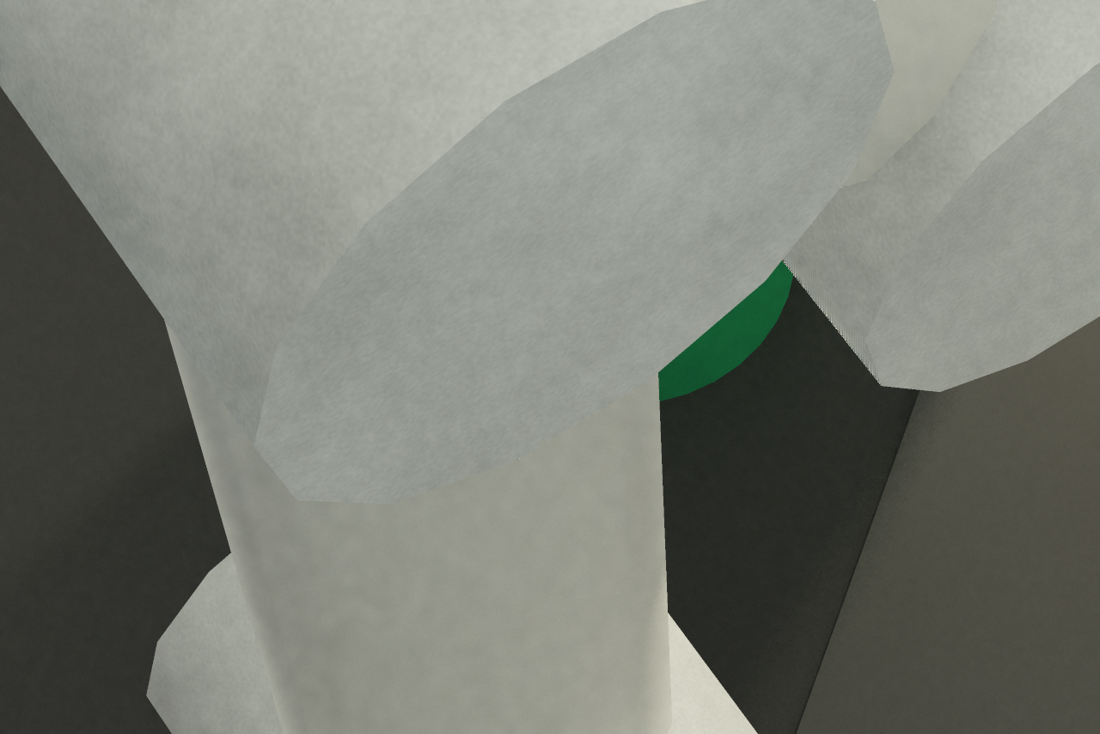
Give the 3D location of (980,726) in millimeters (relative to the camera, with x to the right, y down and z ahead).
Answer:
(91, 76, 848)

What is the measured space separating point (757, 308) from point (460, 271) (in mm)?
424

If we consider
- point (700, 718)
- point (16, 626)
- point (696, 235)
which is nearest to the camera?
point (696, 235)

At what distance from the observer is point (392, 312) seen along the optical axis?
17.80 inches

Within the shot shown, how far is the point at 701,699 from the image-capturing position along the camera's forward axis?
72.2 centimetres

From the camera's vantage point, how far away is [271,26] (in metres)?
0.440

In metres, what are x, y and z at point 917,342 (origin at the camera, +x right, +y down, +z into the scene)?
(0.055, -0.004, 0.595)

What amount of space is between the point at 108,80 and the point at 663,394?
437 mm

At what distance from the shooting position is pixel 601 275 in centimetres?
47.7

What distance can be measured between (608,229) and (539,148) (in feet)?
0.096

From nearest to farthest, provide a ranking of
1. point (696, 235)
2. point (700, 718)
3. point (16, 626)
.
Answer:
point (696, 235) < point (700, 718) < point (16, 626)

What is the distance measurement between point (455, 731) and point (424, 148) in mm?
215

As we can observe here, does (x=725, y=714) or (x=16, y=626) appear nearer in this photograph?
(x=725, y=714)

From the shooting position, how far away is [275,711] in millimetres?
718

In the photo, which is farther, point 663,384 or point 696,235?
point 663,384

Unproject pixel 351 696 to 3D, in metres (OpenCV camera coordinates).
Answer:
(-0.031, 0.051, 0.625)

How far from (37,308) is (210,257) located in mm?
456

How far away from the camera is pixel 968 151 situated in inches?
21.91

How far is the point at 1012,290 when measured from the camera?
1.974 ft

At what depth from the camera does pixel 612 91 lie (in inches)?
17.37

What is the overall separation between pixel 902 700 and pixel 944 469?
5.6 cm

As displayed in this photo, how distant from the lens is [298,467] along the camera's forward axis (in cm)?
47.0
